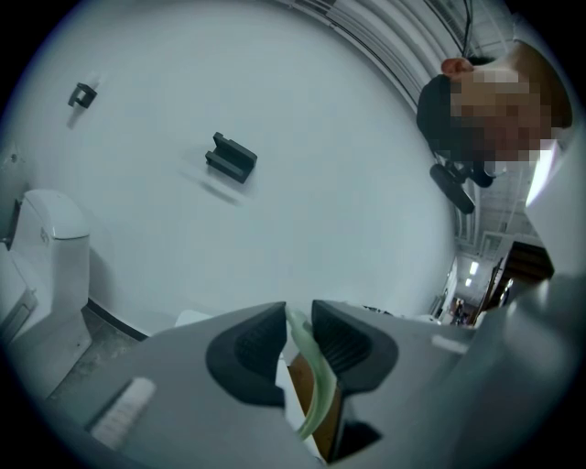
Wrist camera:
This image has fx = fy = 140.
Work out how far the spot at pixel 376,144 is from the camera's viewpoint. about 71.4 centimeters
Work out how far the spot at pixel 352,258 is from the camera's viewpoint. about 76.6 centimeters
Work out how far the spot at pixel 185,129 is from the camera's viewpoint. about 38.6 centimeters
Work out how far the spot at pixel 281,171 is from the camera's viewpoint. about 55.6 centimeters
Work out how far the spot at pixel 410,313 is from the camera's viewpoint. about 135.5 centimeters
